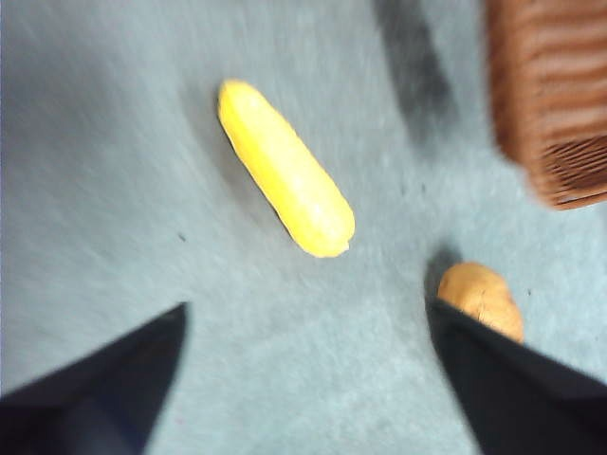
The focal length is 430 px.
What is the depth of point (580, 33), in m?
0.347
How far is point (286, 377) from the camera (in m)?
0.295
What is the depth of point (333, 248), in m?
0.289
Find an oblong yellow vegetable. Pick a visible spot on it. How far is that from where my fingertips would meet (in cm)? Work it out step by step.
Where the fingertips would meet: at (310, 315), depth ≈ 13.3 cm
Oblong yellow vegetable: at (310, 206), depth ≈ 27.9 cm
Ahead = object depth - fingertip depth = 27.9 - 13.3 = 14.6 cm
Right of the fingertips ≈ 0.0 cm
Down from the fingertips ≈ -4.1 cm
Total distance = sqrt(ahead^2 + right^2 + down^2) = sqrt(14.6^2 + 0.0^2 + (-4.1)^2) = 15.2 cm
